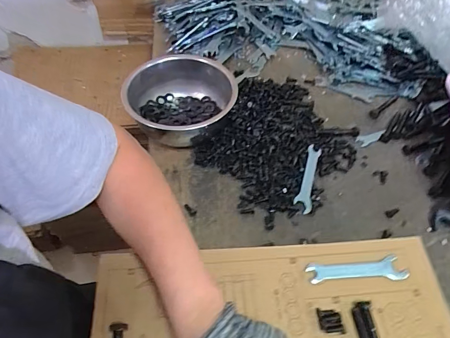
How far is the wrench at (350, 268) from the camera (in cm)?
38.4
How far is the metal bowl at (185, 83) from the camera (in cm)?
53.1
